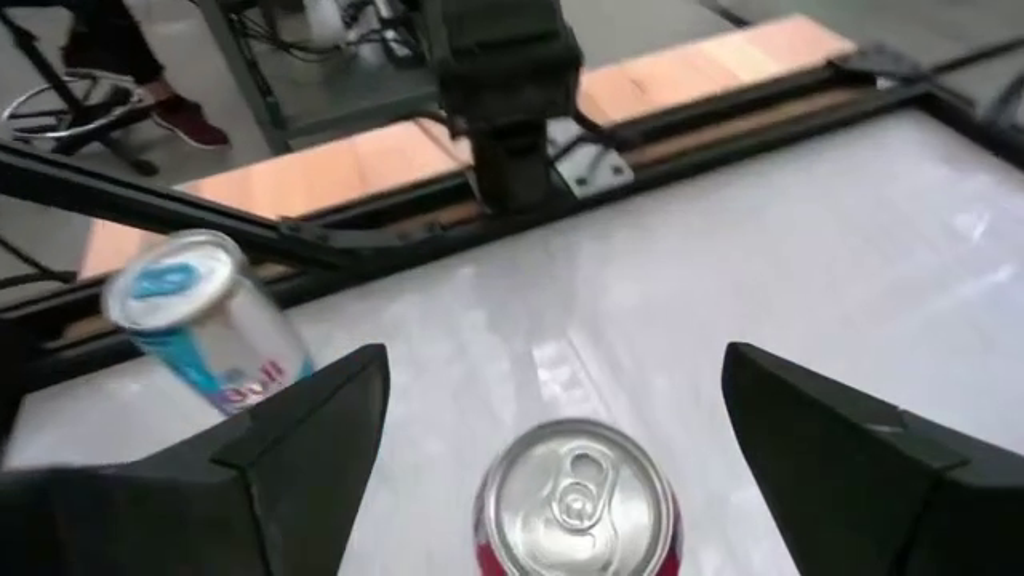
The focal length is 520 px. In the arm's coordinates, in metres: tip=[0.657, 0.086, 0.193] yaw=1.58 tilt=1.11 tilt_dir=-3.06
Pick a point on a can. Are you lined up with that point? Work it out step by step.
Can: at (578, 517)
Going straight down, the gripper lands at: (572, 490)
Gap right in the picture ≈ 0.001 m
Gap up in the picture ≈ -0.008 m
Picture right, in the arm's axes = (cos(yaw), sin(yaw)) = (cos(1.58), sin(1.58)) = (-0.009, 1.000)
Picture up, in the arm's axes = (-sin(yaw), cos(yaw)) = (-1.000, -0.009)
Move = gap right · picture right + gap up · picture up = 0.001 · (-0.009, 1.000) + (-0.008) · (-1.000, -0.009) = (0.008, 0.001) m
Goal = tip + move = (0.657, 0.086) + (0.008, 0.001) = (0.665, 0.087) m
Length of the move = √(0.008² + 0.001²) = 0.008 m
Lined up (within 0.02 m)? 0.008 < 0.02, so yes
